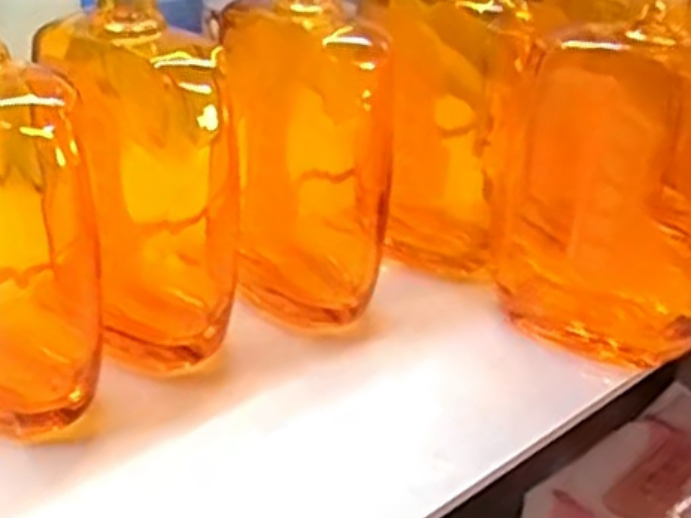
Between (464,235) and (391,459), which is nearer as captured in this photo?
(391,459)

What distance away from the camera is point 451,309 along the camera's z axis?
0.52 metres

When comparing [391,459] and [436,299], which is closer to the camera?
[391,459]

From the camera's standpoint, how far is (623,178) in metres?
0.45

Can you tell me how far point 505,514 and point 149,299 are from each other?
0.766ft

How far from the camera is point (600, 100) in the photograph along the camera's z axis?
1.444 feet

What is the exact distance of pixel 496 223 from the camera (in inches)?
20.70

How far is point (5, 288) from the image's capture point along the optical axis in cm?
37.7

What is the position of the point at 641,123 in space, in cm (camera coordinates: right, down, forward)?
(13.0, -6.0, 43.4)

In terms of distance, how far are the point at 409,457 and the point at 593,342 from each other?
0.12 m

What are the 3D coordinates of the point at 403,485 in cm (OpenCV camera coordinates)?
(2.5, 9.9, 43.2)

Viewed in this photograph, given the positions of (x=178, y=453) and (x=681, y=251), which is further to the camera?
(x=681, y=251)

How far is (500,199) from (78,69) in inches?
9.17

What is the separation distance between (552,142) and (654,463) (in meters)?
0.25

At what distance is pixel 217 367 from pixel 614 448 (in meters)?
0.29

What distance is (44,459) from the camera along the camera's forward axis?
42.1 cm

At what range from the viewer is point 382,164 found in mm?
473

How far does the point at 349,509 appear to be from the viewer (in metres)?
0.43

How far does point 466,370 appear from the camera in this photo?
19.08 inches

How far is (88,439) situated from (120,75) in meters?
0.16

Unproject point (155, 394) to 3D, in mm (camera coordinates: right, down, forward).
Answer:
(-88, 63, 449)
